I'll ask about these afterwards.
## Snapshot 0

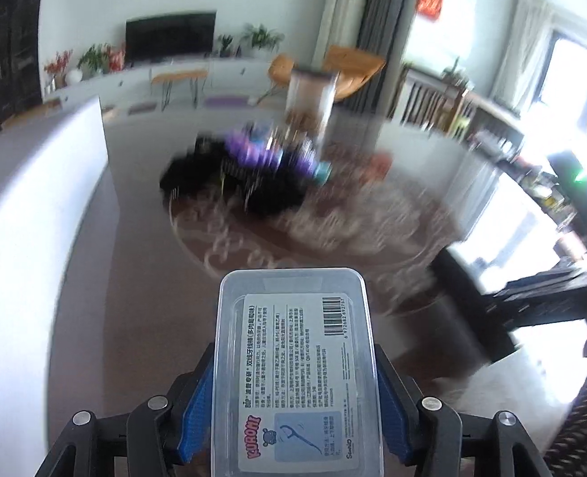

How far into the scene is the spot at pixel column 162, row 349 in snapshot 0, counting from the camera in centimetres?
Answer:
15.5
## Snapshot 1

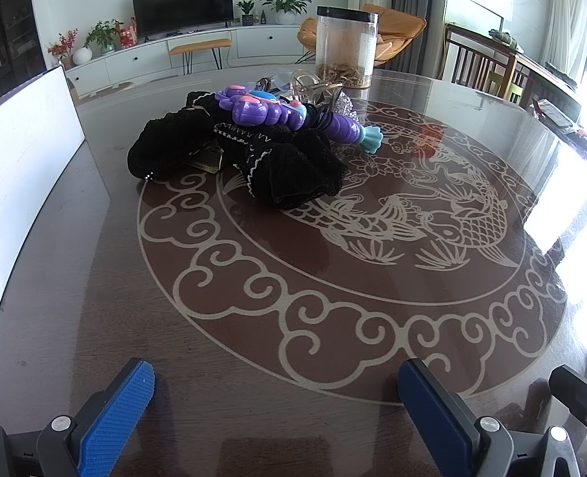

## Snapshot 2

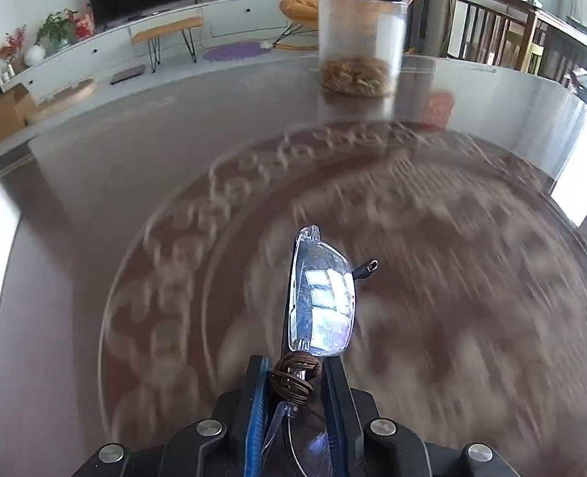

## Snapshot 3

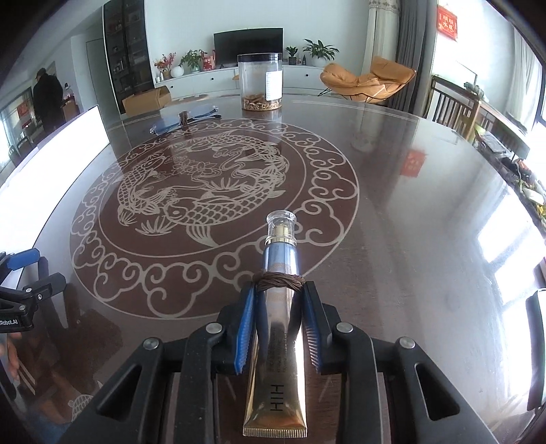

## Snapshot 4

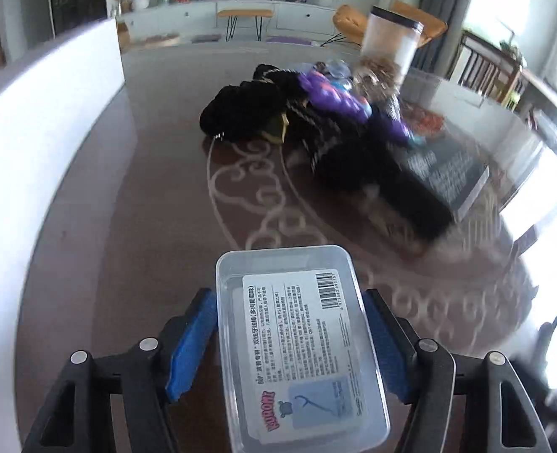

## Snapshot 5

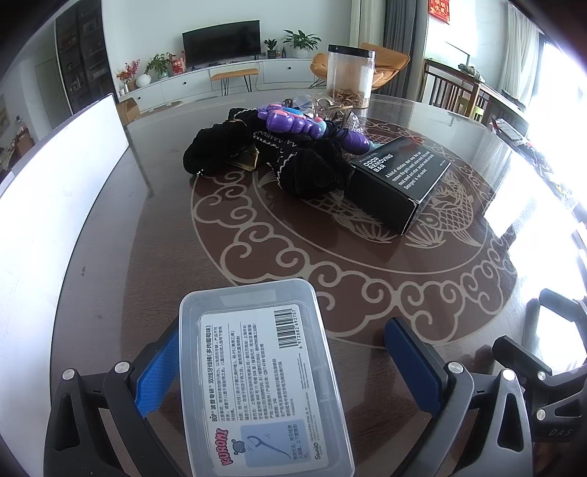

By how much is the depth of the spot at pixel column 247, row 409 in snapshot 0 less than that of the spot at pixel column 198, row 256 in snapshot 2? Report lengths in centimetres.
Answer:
8.3
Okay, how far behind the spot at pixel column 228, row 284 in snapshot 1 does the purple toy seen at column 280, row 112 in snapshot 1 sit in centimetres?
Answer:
3.2
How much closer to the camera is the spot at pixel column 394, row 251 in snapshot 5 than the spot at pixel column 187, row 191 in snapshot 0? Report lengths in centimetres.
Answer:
14.1
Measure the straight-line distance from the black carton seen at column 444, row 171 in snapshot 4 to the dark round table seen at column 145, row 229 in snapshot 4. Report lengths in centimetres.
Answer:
21.4
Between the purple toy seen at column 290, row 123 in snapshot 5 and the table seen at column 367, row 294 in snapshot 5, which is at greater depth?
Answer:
purple toy
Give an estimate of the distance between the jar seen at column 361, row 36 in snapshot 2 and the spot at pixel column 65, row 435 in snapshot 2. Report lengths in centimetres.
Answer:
36.2
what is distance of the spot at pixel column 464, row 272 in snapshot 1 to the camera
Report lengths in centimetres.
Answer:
15.4
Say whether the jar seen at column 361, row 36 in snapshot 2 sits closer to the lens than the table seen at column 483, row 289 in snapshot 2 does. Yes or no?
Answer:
no
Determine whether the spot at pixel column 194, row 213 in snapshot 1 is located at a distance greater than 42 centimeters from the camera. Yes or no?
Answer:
no
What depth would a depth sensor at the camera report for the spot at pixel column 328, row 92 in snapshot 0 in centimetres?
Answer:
45.7
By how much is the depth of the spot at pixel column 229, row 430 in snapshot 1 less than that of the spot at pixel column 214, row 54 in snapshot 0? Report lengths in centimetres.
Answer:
223.9
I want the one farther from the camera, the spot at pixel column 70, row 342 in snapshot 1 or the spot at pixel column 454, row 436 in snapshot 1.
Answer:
spot at pixel column 70, row 342 in snapshot 1
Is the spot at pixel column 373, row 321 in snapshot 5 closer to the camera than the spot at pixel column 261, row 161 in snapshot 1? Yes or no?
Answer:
yes
